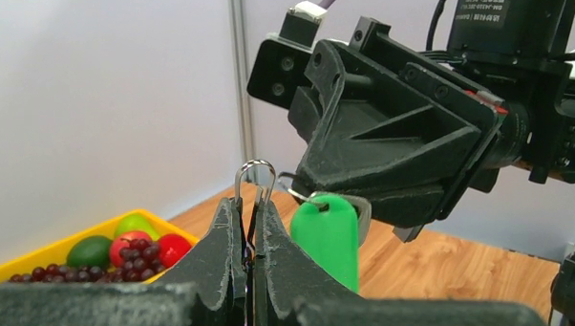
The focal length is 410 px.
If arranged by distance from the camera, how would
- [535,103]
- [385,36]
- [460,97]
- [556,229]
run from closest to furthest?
[460,97] < [385,36] < [535,103] < [556,229]

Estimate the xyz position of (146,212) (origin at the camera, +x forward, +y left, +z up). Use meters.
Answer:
(0.812, 0.285, -0.100)

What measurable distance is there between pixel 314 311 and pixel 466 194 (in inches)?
35.07

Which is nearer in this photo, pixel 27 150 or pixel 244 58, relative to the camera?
pixel 27 150

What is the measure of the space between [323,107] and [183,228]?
74.8cm

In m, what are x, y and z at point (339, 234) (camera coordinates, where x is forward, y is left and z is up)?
(0.130, -0.016, -0.022)

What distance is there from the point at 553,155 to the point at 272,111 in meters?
0.828

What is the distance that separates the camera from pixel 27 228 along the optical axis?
68.9 centimetres

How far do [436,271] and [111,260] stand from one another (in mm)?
559

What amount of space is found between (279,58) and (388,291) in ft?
1.689

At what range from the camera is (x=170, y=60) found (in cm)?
88.4

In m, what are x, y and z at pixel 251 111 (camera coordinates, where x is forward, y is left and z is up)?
(1.099, 0.098, 0.138)

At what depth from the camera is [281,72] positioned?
26.9 centimetres

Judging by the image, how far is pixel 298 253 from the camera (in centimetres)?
9.5

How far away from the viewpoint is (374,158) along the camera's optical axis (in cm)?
15.6

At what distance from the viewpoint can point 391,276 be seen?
707mm

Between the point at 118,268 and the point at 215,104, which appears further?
the point at 215,104

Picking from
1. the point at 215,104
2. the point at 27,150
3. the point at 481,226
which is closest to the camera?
the point at 27,150

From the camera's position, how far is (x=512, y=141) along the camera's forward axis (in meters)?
0.254

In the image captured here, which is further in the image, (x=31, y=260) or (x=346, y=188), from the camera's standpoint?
(x=31, y=260)

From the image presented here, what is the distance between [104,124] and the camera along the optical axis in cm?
78.1

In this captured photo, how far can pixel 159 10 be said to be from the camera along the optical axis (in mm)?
837

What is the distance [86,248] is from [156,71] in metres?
0.386
